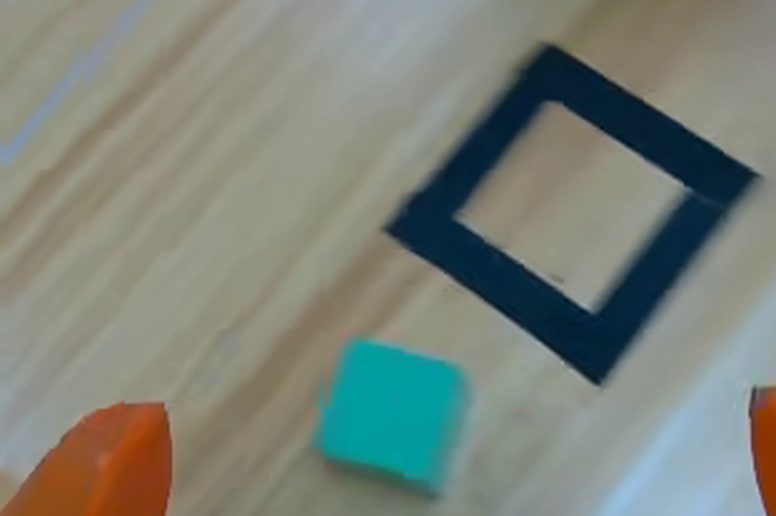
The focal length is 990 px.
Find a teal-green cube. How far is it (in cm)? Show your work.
Location: (395, 400)
Opposite edges: (328, 394), (457, 432)
Size in pixels = √((457 − 328)² + (432 − 394)²) = 134 px
Physical size ≈ 4.4 cm
Depth = focal length × physical size / size in pixels = 990 × 4.4 / 134 = 32.5 cm
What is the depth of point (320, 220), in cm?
38.3
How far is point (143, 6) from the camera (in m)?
0.422
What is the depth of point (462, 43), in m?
0.395
